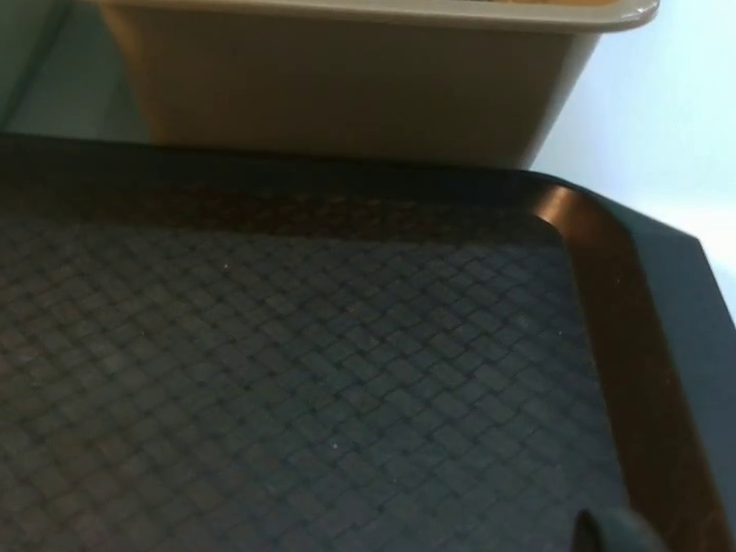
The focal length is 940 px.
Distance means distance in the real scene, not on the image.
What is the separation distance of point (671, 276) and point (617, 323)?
27 mm

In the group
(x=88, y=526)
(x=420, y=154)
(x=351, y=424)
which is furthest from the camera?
(x=420, y=154)

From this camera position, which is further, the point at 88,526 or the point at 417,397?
the point at 417,397

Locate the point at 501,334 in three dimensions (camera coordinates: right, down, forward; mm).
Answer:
(47, 20, 327)

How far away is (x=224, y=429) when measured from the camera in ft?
0.933

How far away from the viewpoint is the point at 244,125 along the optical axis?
389 mm

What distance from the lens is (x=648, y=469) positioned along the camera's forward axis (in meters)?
0.279

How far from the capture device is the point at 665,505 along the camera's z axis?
0.268 meters

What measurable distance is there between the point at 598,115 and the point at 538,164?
0.059 metres

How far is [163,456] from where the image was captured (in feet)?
0.901

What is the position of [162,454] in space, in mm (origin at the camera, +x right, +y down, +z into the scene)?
(-60, 53, 275)

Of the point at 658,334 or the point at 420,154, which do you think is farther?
the point at 420,154

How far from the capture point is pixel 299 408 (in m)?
0.293

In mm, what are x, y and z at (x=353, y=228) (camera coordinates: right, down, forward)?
(-6, -18, 369)

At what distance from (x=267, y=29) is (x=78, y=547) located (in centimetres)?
19.4

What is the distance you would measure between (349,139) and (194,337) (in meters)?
0.121

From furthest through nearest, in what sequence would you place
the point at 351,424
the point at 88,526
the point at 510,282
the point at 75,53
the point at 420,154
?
the point at 75,53 > the point at 420,154 > the point at 510,282 > the point at 351,424 > the point at 88,526

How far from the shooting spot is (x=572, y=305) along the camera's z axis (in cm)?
34.3

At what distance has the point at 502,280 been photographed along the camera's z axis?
0.350 metres

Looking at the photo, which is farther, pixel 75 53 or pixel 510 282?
pixel 75 53

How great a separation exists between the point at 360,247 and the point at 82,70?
0.635ft

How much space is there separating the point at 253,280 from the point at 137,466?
9.2 centimetres

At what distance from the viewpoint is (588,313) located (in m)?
0.341
